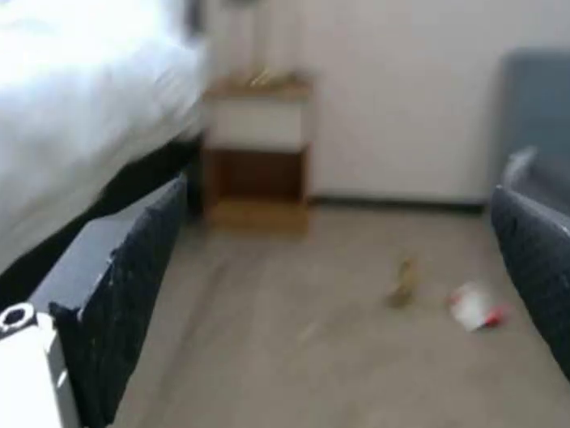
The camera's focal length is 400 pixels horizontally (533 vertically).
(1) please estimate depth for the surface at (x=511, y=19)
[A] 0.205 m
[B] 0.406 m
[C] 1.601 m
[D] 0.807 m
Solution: C
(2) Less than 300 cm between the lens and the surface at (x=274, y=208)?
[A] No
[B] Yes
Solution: B
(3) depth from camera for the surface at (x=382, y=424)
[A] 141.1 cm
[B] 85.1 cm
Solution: B
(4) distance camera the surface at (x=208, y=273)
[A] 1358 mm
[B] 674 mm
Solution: A
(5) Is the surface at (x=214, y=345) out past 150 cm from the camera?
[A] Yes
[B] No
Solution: B
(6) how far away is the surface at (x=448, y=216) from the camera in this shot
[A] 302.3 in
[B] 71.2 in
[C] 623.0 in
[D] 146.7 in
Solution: B
